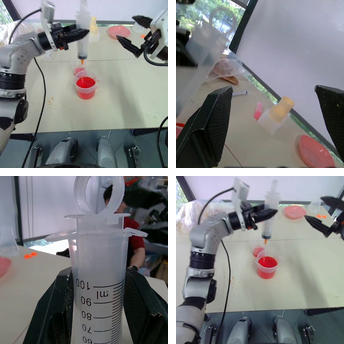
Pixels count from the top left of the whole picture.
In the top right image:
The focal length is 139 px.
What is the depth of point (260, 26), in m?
0.848
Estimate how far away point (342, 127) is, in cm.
7.0
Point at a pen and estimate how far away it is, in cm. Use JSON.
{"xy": [239, 93], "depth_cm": 60.6}
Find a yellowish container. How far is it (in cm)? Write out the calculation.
Location: (277, 113)
Endpoints: (263, 129), (289, 98)
Span in the image = √((289 − 263)² + (129 − 98)²) = 40 px
Actual span ≈ 15.5 cm
Depth = focal length × actual span / span in the image = 139 × 15.5 / 40 = 53.9 cm
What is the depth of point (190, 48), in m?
0.174
